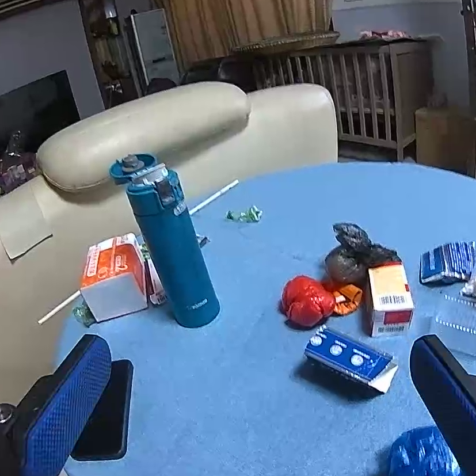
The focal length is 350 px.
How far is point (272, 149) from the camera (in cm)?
95.4
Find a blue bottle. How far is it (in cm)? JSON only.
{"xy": [154, 190], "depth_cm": 36.4}
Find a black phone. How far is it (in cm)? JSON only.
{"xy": [103, 440], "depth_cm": 31.4}
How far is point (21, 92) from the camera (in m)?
3.228
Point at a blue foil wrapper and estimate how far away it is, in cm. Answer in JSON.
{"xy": [426, 473], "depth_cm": 20.8}
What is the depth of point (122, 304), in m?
0.497
